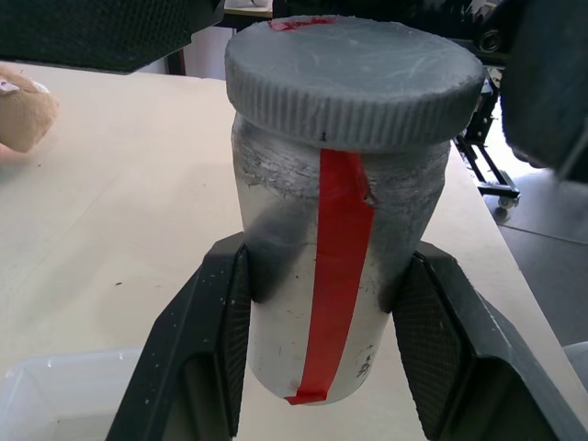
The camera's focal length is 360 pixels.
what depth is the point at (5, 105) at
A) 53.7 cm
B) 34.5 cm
B
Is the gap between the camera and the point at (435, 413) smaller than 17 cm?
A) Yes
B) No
A
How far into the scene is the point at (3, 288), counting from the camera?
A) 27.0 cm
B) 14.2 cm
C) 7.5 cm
A
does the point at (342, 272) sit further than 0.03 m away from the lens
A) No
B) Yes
B
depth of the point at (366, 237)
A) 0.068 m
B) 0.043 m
A
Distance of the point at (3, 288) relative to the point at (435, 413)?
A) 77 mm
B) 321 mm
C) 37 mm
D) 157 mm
B
